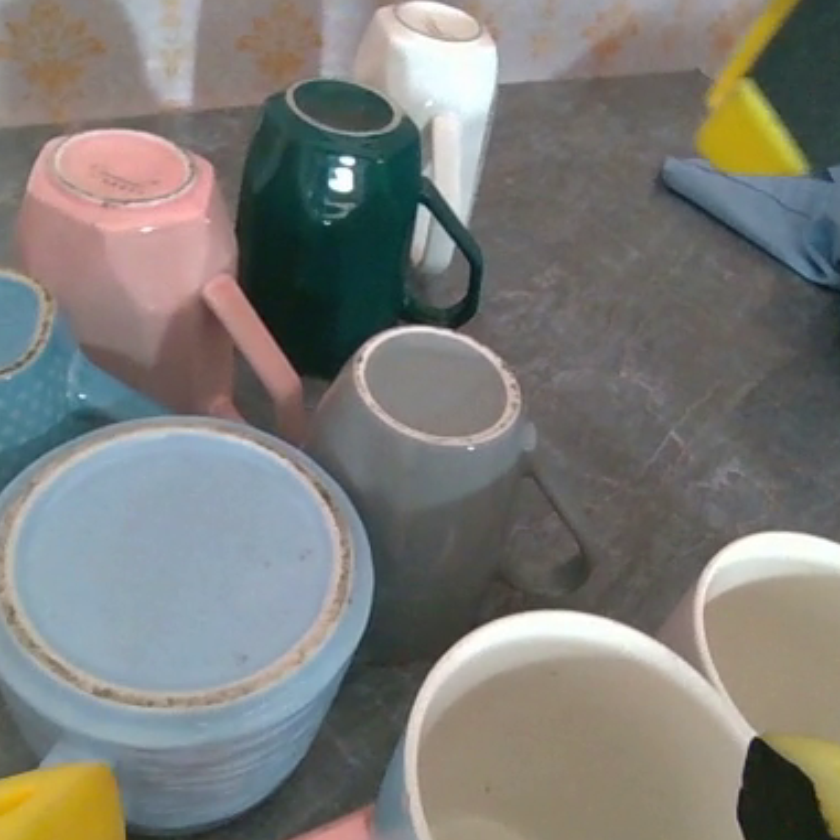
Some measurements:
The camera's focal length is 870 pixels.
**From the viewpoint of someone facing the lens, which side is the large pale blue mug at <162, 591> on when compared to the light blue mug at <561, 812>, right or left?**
Right.

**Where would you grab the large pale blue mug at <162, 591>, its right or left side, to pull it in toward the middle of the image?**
Right.

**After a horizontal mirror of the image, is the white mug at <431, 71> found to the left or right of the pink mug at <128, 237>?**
Left.

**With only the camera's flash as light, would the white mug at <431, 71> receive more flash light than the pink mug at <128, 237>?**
No.

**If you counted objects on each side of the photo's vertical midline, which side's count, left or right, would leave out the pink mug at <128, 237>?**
Right.

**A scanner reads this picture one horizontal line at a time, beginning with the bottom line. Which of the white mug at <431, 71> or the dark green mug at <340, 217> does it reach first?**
The dark green mug.

